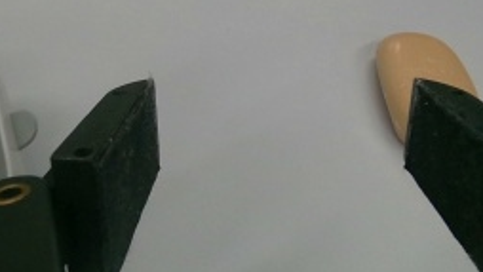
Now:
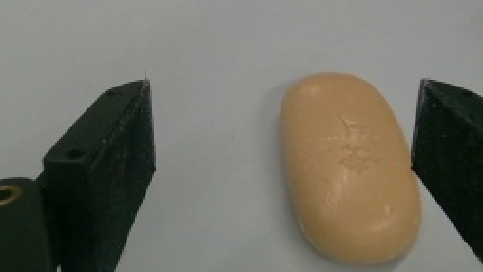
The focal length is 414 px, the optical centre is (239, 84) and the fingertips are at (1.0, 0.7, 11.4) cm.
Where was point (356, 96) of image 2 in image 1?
[430, 53]
